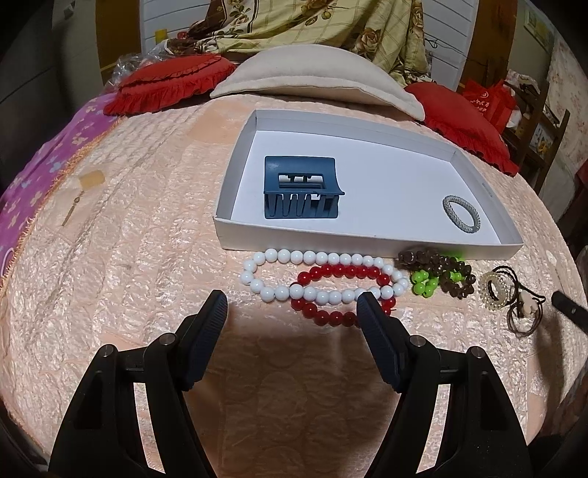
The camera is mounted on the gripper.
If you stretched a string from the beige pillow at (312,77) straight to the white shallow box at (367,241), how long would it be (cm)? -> The distance is about 36.1 centimeters.
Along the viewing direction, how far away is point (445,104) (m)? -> That's 0.392 meters.
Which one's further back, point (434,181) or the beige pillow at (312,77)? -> The beige pillow at (312,77), by depth.
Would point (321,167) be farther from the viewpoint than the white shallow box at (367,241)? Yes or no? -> Yes
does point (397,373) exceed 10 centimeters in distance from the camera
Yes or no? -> No
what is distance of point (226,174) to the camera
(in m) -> Looks like 0.173 meters.
